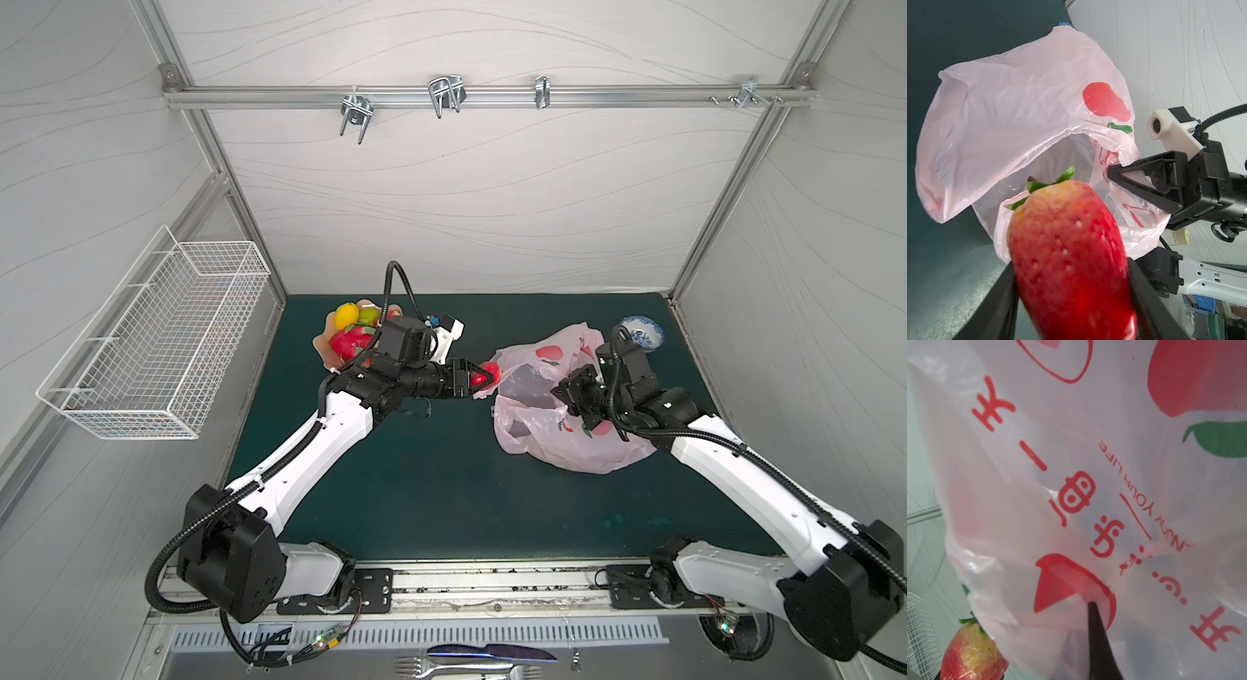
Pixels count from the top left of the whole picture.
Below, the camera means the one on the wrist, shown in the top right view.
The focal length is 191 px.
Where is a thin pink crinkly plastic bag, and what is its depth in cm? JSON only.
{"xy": [1005, 118], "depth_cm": 17.8}
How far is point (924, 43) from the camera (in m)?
0.293
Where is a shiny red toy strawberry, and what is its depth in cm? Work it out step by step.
Pixel: (1069, 250)
Edge pixels: (1016, 279), (1125, 254)
Size in the image = √((1125 - 1016)² + (279 - 254)²) = 112 px
True size ≈ 4.8 cm
Depth = focal length × true size / size in the image = 191 × 4.8 / 112 = 8.2 cm
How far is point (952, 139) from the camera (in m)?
0.176
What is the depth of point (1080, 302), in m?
0.071
